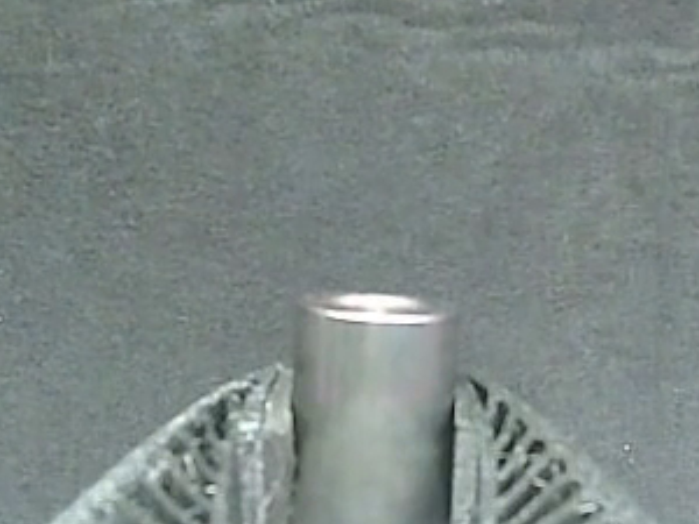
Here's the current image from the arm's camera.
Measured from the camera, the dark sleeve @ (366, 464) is 0.125 meters away.
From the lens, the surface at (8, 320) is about 0.269 meters away.
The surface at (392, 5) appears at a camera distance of 0.263 meters.
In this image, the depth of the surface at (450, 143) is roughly 0.266 meters.
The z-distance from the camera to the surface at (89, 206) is 0.266 meters.
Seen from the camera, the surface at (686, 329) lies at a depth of 0.272 meters.
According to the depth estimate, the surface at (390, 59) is 0.264 meters from the camera.
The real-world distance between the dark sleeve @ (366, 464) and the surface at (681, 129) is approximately 0.175 meters.
